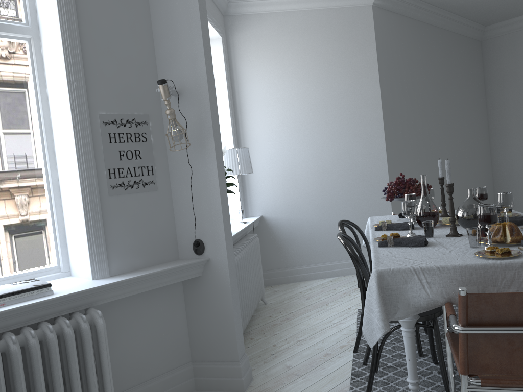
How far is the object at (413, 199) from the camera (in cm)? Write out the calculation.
Opposite edges: (409, 193), (415, 220)
True size ~ 19.8 cm
Apparent size = sqrt((415 - 409)**2 + (220 - 193)**2) = 28 px
Focal length ~ 450 px
Depth = focal length * true size / apparent size = 450 * 19.8 / 28 = 318.2 cm
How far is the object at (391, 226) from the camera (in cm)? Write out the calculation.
Opposite edges: (374, 228), (408, 225)
True size ~ 22.7 cm
Apparent size = sqrt((408 - 374)**2 + (228 - 225)**2) = 34 px
Depth = focal length * true size / apparent size = 450 * 22.7 / 34 = 300.4 cm
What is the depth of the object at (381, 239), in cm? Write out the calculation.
Opposite edges: (374, 241), (405, 236)
True size ~ 18.7 cm
Apparent size = sqrt((405 - 374)**2 + (241 - 236)**2) = 31 px
Depth = focal length * true size / apparent size = 450 * 18.7 / 31 = 271.5 cm
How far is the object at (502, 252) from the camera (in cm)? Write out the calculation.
Opposite edges: (495, 252), (511, 252)
True size ~ 7.2 cm
Apparent size = 511 - 495 = 16 px
Depth = focal length * true size / apparent size = 450 * 7.2 / 16 = 202.5 cm
